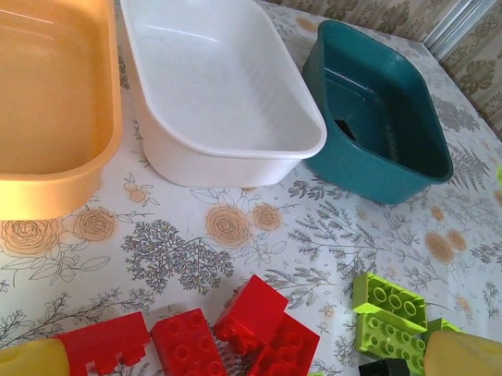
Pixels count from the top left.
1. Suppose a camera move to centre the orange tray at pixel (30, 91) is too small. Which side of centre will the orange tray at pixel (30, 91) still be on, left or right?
Left.
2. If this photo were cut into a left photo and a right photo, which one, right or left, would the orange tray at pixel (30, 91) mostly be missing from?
Right.
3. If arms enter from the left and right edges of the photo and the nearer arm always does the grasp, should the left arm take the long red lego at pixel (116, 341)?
Yes.
